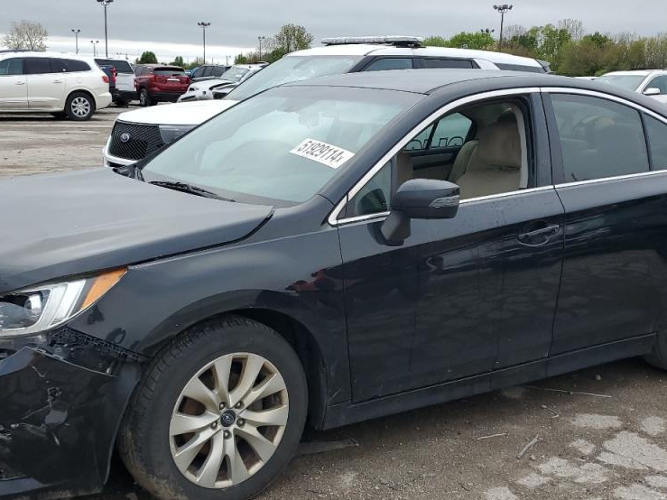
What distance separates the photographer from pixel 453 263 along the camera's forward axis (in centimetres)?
400

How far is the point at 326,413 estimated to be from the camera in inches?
149

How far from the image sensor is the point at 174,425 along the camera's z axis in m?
3.32

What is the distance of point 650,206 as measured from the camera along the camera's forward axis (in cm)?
476

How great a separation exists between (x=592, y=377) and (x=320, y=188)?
2.30 metres

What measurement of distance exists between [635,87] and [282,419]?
16.4m

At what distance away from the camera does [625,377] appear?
526 cm

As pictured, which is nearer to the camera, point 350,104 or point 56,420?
point 56,420

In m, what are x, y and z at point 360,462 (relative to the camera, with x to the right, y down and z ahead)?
(0.12, 0.93, 4.05)

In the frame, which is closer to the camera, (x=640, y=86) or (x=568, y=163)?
(x=568, y=163)

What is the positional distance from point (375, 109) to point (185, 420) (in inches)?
67.6

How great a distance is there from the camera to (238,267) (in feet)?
11.3

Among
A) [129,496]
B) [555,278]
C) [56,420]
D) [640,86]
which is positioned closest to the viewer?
[56,420]

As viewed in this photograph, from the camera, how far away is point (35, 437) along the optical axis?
3.07 metres

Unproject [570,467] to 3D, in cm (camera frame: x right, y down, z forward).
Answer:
(104, 96, 406)

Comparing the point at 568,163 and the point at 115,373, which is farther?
the point at 568,163

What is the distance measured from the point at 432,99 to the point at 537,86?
2.19ft

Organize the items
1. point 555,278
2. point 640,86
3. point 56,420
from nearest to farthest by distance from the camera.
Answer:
point 56,420 → point 555,278 → point 640,86

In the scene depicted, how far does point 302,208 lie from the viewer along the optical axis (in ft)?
12.2

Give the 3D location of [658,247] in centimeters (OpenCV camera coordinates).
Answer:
(166, -1, 480)

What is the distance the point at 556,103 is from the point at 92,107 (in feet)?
73.2

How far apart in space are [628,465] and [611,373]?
1274mm

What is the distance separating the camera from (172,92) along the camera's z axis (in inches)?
1347
